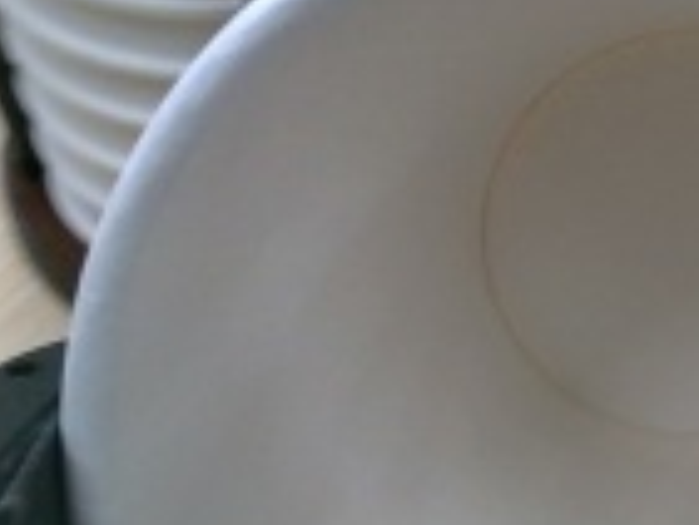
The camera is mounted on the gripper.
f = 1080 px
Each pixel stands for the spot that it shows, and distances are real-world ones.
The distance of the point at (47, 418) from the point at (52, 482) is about 0.2 in.
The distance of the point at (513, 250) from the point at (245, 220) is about 1.5 in.
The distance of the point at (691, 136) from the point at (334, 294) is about 1.4 in.
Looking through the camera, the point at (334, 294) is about 3.4 in away.
